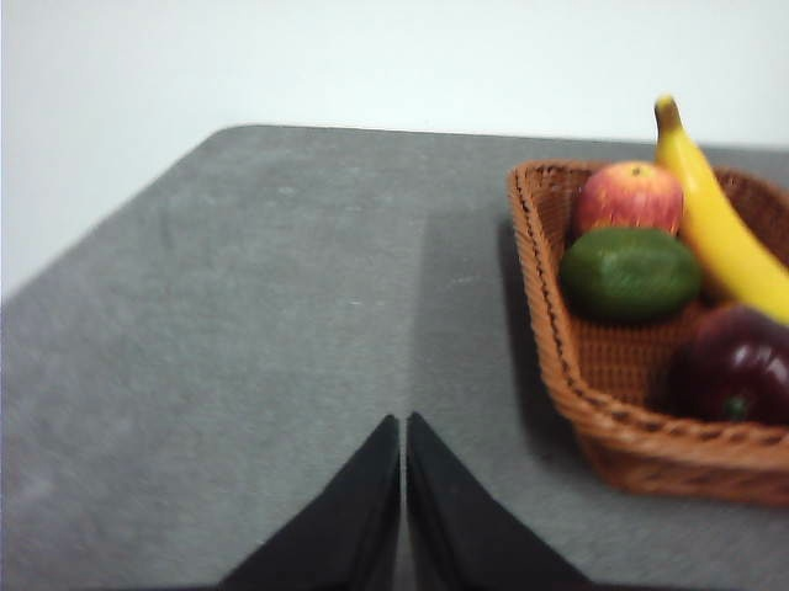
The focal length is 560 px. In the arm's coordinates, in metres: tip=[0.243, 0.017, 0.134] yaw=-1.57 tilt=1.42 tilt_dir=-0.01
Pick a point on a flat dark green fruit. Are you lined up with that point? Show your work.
Flat dark green fruit: pixel (630, 273)
Going straight down, the gripper lands: below the picture
Error right in the picture ≈ 0.130 m
Error up in the picture ≈ 0.190 m
Picture right, in the arm's axes = (cos(yaw), sin(yaw)) = (cos(-1.57), sin(-1.57)) = (0.001, -1.000)
Picture up, in the arm's axes = (-sin(yaw), cos(yaw)) = (1.000, 0.001)
Move = error right × picture right + error up × picture up = 0.130 × (0.001, -1.000) + 0.190 × (1.000, 0.001) = (0.190, -0.130) m
New position = tip + move = (0.243, 0.017) + (0.190, -0.130) = (0.433, -0.113) m
Distance to move = √(0.190² + (-0.130)²) = 0.230 m
Lined up (within 0.02 m)? 0.230 ≥ 0.02, so no
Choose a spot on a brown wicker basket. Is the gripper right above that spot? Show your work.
Brown wicker basket: pixel (641, 437)
Going straight down, the gripper lands: below the picture
Error right in the picture ≈ 0.086 m
Error up in the picture ≈ 0.058 m
Picture right, in the arm's axes = (cos(yaw), sin(yaw)) = (cos(-1.57), sin(-1.57)) = (0.001, -1.000)
Picture up, in the arm's axes = (-sin(yaw), cos(yaw)) = (1.000, 0.001)
Move = error right × picture right + error up × picture up = 0.086 × (0.001, -1.000) + 0.058 × (1.000, 0.001) = (0.058, -0.086) m
New position = tip + move = (0.243, 0.017) + (0.058, -0.086) = (0.301, -0.069) m
Distance to move = √(0.058² + (-0.086)²) = 0.104 m
Lined up (within 0.02 m)? 0.104 ≥ 0.02, so no
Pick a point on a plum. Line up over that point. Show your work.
Plum: pixel (739, 366)
Going straight down, the gripper lands: below the picture
Error right in the picture ≈ 0.143 m
Error up in the picture ≈ 0.100 m
Picture right, in the arm's axes = (cos(yaw), sin(yaw)) = (cos(-1.57), sin(-1.57)) = (0.001, -1.000)
Picture up, in the arm's axes = (-sin(yaw), cos(yaw)) = (1.000, 0.001)
Move = error right × picture right + error up × picture up = 0.143 × (0.001, -1.000) + 0.100 × (1.000, 0.001) = (0.100, -0.143) m
New position = tip + move = (0.243, 0.017) + (0.100, -0.143) = (0.343, -0.126) m
Distance to move = √(0.100² + (-0.143)²) = 0.174 m
Lined up before the move (within 0.02 m)? 0.174 ≥ 0.02, so no
